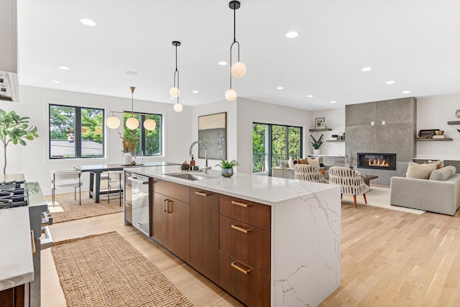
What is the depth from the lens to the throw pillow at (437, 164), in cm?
494.9
